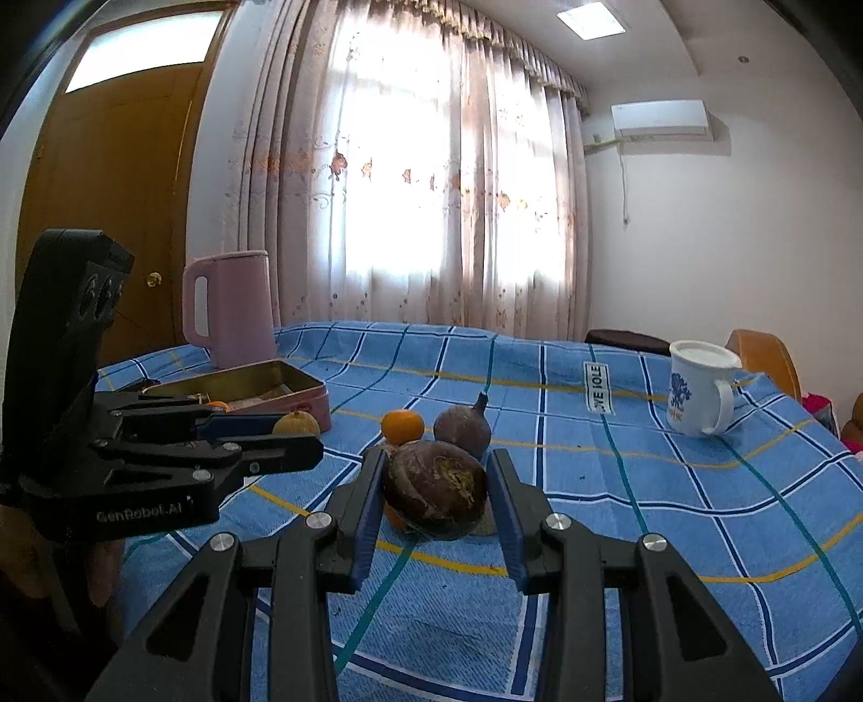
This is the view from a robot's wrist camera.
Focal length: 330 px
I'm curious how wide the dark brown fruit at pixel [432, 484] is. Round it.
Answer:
4 cm
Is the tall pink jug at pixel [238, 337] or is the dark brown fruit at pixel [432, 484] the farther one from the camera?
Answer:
the tall pink jug
